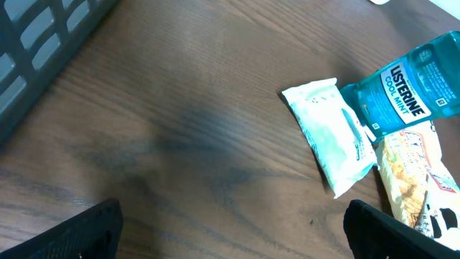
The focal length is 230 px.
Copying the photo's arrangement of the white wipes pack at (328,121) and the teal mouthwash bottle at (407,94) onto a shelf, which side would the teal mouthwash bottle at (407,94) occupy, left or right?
right

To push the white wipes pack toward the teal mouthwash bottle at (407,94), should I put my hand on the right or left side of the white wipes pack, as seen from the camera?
left

